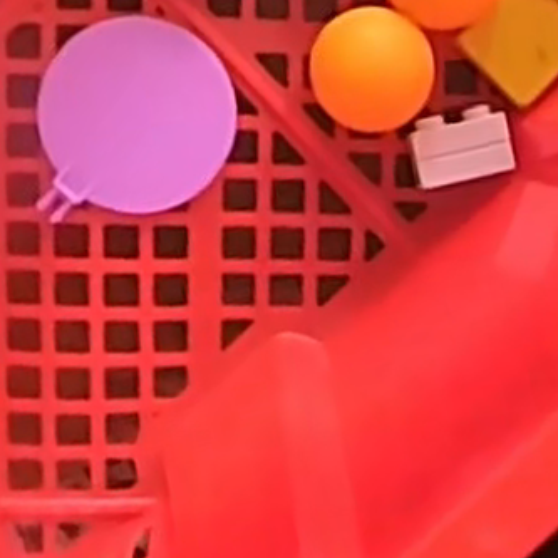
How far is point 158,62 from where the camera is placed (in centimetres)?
38.1

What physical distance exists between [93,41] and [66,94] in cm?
1.8

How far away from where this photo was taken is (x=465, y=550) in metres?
0.248

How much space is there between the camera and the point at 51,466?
404 millimetres

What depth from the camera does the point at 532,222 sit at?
15.12 inches

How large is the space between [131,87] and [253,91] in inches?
1.47

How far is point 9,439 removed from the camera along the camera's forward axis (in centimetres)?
40.2

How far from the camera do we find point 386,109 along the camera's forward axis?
375 millimetres

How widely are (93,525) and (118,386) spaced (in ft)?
0.155

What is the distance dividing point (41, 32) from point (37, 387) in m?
0.110

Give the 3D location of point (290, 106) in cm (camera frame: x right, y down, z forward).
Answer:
(0.4, -5.4, 39.0)

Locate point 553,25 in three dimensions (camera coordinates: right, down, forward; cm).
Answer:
(8.3, -7.7, 37.4)

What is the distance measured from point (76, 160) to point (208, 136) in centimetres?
4.0

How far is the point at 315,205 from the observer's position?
1.296 feet

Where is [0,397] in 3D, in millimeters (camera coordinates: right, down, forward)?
(-86, 37, 400)

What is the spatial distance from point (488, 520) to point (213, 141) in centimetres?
17.7

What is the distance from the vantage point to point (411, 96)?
14.69 inches

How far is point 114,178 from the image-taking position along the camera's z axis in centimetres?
38.6
